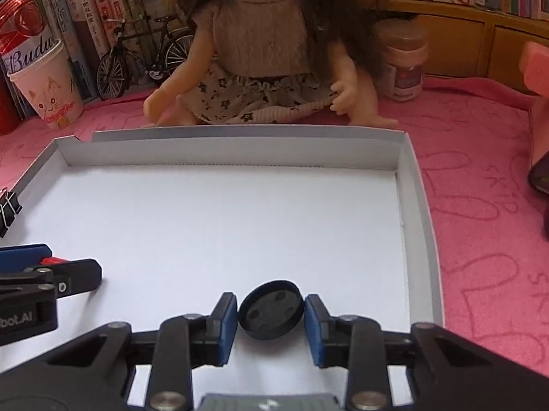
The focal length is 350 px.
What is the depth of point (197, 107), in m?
0.299
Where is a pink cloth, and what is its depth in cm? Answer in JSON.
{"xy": [518, 295], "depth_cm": 16.3}
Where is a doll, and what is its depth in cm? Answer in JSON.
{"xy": [285, 45], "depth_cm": 26.2}
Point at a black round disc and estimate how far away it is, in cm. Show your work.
Location: (272, 309)
Edges: (243, 329), (299, 292)
Size in the image = √((299 - 243)² + (329 - 292)²) = 67 px
Real size ≈ 3.2 cm
Depth = focal length · real size / size in the image = 350 · 3.2 / 67 = 16.7 cm
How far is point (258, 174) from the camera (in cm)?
25.0
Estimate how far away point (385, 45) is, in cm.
27.1
